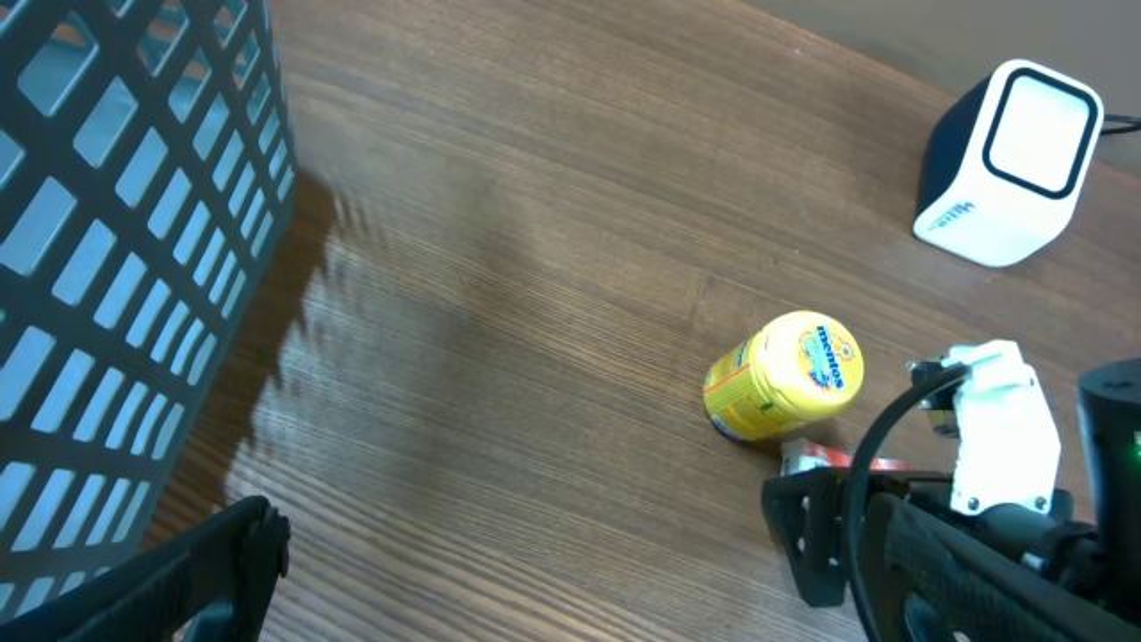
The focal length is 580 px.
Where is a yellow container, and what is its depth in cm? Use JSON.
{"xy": [781, 384], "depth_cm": 28.6}
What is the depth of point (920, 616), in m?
0.081
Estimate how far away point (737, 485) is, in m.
0.357
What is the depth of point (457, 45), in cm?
44.2
